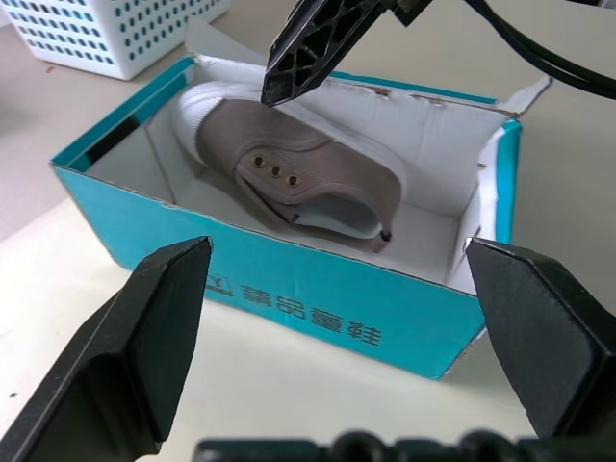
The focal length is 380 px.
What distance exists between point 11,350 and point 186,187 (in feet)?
0.40

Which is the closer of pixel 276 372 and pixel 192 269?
pixel 192 269

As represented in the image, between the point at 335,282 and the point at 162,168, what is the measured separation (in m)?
0.13

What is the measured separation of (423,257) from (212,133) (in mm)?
137

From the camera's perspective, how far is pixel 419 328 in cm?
14.6

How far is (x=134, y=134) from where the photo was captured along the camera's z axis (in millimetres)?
191

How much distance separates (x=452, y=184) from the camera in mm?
220

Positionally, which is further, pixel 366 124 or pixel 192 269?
pixel 366 124

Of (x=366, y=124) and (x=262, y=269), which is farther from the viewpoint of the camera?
(x=366, y=124)

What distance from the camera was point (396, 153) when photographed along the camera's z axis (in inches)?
8.69

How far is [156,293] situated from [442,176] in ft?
0.62

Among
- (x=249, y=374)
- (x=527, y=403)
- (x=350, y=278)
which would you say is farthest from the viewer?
(x=249, y=374)

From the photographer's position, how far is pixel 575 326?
6.2 centimetres

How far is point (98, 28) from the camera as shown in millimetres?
297

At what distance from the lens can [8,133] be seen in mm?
298

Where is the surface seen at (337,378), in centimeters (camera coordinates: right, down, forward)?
(1.4, 6.9, 17.7)

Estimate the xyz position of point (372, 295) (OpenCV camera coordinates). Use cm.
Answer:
(2.4, 2.3, 14.1)

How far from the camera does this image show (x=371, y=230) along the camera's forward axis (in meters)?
0.21

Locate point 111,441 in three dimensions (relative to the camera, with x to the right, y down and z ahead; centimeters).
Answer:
(-3.2, 3.4, 6.1)

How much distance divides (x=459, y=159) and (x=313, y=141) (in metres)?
0.08

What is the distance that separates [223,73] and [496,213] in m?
0.16

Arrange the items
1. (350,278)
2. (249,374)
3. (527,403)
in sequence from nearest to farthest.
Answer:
(527,403) < (350,278) < (249,374)

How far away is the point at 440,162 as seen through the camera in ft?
0.70
